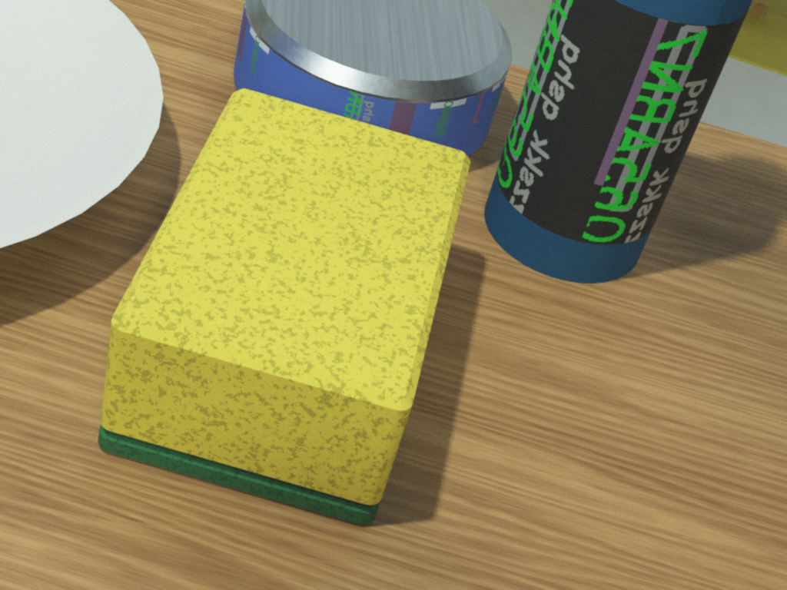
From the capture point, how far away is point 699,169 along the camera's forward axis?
0.451m

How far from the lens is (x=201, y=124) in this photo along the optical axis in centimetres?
40.8

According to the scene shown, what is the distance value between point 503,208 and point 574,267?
0.027 metres

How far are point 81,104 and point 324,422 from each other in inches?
5.79

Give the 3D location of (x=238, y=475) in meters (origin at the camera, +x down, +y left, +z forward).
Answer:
(0.041, 0.035, 0.299)

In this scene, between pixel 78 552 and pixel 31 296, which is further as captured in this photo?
pixel 31 296

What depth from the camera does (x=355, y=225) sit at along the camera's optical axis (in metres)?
0.319

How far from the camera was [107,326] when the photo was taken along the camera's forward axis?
333 millimetres

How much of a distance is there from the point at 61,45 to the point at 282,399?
16.8 centimetres

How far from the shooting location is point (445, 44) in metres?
0.406

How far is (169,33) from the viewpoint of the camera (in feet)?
1.453

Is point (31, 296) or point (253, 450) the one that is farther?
point (31, 296)

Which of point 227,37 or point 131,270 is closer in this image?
point 131,270

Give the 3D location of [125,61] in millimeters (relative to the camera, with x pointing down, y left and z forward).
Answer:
(-68, 78, 385)

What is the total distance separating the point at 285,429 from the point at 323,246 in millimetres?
47

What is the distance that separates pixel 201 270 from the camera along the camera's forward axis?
294mm

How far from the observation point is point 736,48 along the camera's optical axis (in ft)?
6.724
